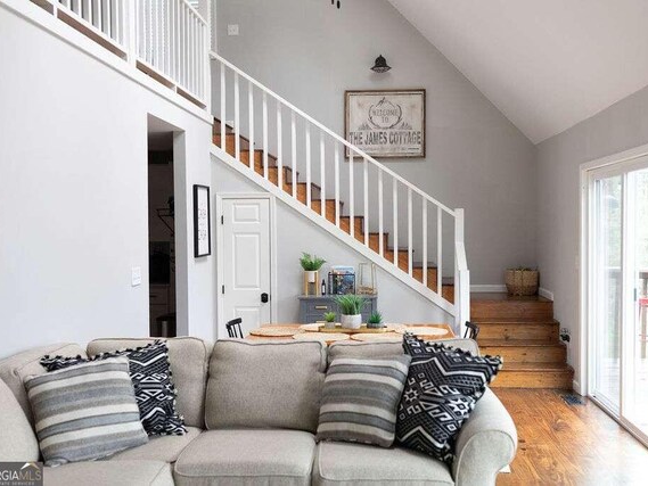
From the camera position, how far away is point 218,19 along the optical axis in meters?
8.40

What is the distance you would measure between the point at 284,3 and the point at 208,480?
681 centimetres

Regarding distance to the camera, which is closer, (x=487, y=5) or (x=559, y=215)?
(x=487, y=5)

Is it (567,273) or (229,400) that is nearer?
(229,400)

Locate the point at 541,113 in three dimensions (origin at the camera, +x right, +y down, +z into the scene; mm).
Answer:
(2206, -1316, 6774)

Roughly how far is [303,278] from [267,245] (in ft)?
1.67

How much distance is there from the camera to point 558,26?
4.78 meters

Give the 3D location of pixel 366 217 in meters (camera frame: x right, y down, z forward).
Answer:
(0.42, -0.25, 6.67)

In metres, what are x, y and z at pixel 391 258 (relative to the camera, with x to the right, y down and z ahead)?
(0.71, 0.17, 7.06)

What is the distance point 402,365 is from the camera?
3.25 metres

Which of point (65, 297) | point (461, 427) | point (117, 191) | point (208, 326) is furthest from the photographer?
point (208, 326)

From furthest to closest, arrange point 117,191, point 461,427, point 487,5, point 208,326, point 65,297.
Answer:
point 208,326
point 487,5
point 117,191
point 65,297
point 461,427

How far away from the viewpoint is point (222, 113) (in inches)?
271

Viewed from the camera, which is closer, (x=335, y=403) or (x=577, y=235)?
(x=335, y=403)

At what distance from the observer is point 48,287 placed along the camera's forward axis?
350cm

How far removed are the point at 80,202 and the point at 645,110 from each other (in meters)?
3.70

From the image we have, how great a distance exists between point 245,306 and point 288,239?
2.72ft

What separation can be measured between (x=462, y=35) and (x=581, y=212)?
2173mm

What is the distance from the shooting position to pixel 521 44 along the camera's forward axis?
562 centimetres

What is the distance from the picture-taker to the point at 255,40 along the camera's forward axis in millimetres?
8390

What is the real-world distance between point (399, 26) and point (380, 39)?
266 millimetres

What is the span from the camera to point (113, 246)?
430 cm

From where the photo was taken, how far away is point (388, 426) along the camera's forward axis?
121 inches
